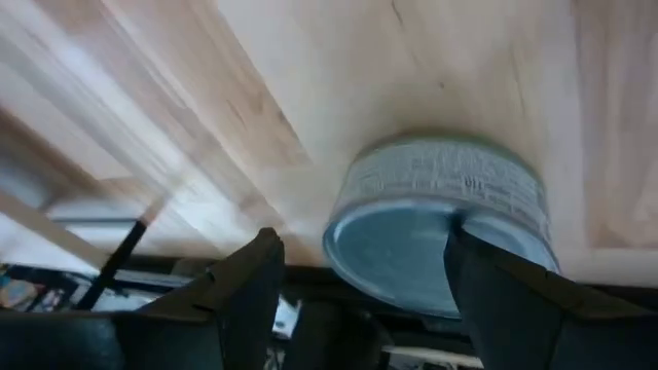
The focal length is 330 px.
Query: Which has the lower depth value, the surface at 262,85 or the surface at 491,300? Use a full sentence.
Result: For the surface at 262,85 versus the surface at 491,300, closer to the camera is the surface at 491,300.
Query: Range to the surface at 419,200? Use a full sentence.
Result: The camera sees the surface at 419,200 at a depth of 4.2 inches.
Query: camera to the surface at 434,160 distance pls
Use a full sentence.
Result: The surface at 434,160 sits 4.5 inches from the camera.
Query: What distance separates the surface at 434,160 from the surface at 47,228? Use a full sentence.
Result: From the surface at 434,160 to the surface at 47,228 it is 10.0 inches.
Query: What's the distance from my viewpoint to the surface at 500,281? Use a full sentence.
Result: The camera is separated from the surface at 500,281 by 2.9 inches.
